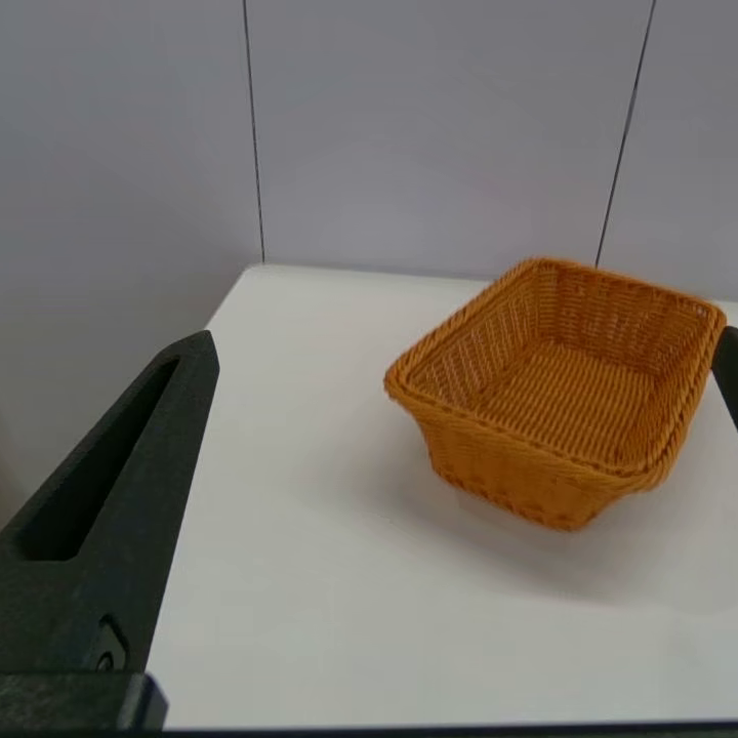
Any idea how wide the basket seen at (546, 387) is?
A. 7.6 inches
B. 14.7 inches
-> A
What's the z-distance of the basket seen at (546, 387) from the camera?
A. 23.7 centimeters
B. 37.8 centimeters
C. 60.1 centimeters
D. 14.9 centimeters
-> C
